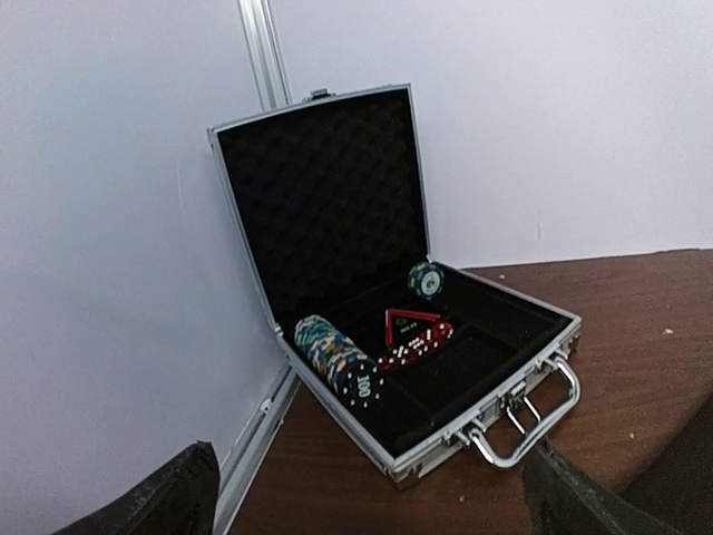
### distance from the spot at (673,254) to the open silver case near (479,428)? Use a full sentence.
The open silver case near (479,428) lies at a distance from the spot at (673,254) of about 40.8 cm.

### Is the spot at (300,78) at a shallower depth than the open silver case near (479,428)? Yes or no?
no

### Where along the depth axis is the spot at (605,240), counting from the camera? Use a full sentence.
The distance between the camera and the spot at (605,240) comes out to 43.3 cm.

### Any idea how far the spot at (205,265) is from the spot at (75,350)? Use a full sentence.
The actual distance between the spot at (205,265) and the spot at (75,350) is close to 15.5 cm.

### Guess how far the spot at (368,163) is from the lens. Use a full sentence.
The spot at (368,163) appears at a camera distance of 36.2 cm.

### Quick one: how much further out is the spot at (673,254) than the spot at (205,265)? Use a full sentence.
Measured from the camera, the spot at (673,254) sits behind the spot at (205,265) by 6.6 cm.

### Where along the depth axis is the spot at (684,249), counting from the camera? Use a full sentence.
The estimated depth of the spot at (684,249) from the camera is 39.8 cm.

